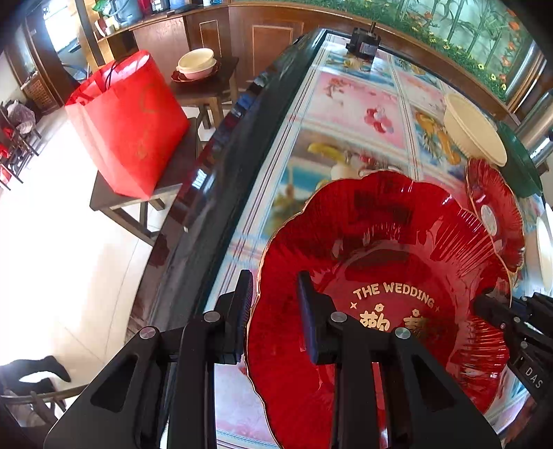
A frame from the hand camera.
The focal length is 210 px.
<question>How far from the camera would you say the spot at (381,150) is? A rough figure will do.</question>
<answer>193 millimetres.</answer>
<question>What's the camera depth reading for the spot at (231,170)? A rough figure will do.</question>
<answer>169 millimetres.</answer>
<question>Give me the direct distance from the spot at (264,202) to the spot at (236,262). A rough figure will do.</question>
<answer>50 millimetres.</answer>
